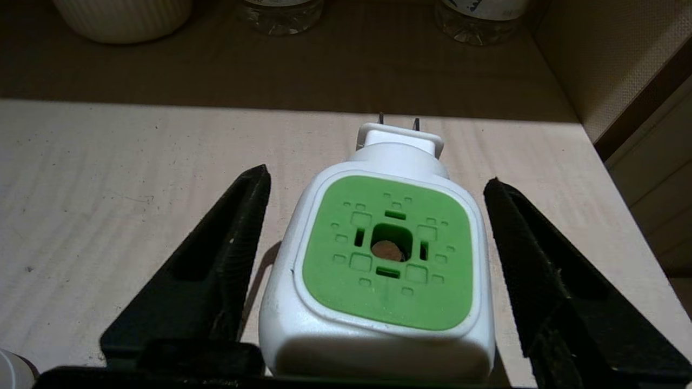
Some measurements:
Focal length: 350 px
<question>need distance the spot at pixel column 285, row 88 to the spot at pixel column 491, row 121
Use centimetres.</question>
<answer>~14.4 centimeters</answer>
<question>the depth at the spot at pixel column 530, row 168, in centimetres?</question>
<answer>~20.5 centimeters</answer>
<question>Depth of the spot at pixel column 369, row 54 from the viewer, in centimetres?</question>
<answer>~27.6 centimeters</answer>
